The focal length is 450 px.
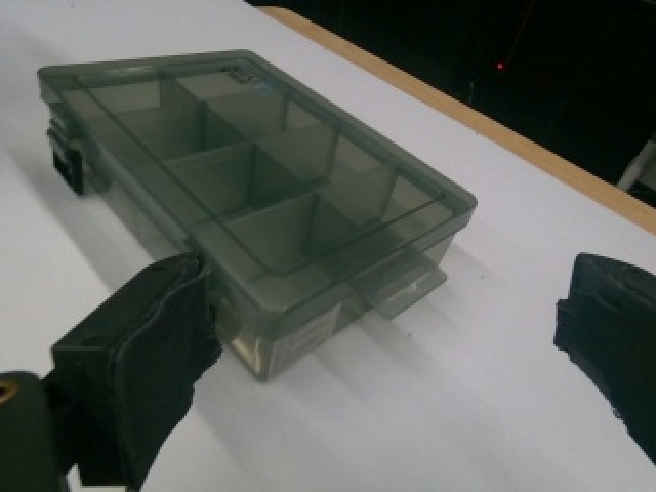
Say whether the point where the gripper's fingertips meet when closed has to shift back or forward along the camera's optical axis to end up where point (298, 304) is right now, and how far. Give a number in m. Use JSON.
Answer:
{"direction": "forward", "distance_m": 0.038}

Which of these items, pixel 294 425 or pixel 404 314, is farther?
pixel 404 314

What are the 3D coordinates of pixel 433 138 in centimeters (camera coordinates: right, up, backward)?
(9.0, 9.2, -37.6)

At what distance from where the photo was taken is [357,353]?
0.646 ft

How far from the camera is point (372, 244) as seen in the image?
182 mm

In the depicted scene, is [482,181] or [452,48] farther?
[452,48]

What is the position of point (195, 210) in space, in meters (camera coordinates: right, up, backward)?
(-0.051, 0.014, -0.177)

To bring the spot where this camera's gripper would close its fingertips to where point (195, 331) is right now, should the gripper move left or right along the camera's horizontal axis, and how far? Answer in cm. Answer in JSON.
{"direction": "left", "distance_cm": 3.8}

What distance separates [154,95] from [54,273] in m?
0.135

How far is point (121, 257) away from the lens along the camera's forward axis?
0.213 meters

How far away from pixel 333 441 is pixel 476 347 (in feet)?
0.286

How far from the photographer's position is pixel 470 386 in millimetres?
194

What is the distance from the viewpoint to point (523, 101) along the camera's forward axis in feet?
5.636

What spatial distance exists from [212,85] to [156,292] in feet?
0.779

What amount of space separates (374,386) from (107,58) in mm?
341

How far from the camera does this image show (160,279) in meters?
0.080

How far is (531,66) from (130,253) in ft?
6.206

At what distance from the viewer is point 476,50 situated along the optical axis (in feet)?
5.207

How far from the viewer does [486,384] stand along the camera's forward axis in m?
0.197

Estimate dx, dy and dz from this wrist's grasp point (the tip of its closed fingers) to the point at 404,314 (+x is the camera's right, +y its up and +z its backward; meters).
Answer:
(0.024, -0.027, -0.107)

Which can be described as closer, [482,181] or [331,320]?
[331,320]

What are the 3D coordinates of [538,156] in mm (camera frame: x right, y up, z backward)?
(211, 89, -437)

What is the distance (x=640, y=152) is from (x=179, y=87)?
155.9 centimetres

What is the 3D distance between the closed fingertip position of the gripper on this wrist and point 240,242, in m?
0.072

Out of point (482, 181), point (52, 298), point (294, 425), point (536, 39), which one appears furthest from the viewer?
point (536, 39)

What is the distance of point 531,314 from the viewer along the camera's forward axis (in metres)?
0.236

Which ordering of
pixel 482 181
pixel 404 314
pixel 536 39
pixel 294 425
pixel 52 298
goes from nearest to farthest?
pixel 294 425, pixel 52 298, pixel 404 314, pixel 482 181, pixel 536 39
